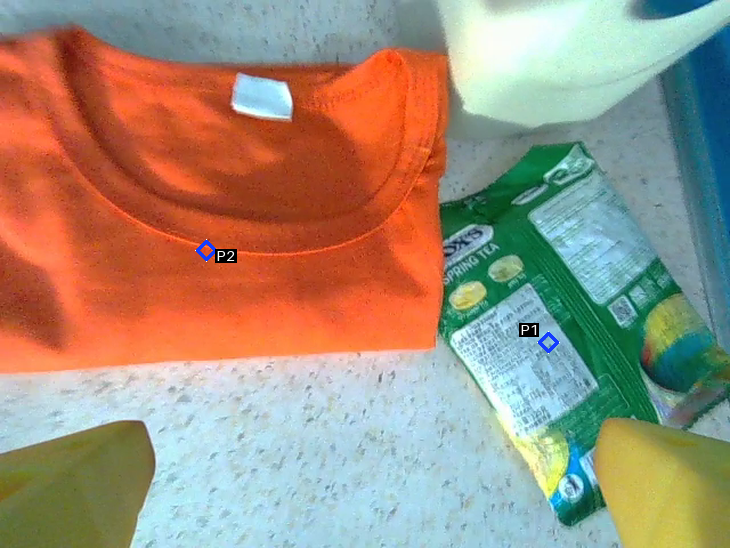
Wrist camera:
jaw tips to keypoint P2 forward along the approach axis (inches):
4
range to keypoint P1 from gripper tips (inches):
6
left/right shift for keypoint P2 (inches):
left: 3
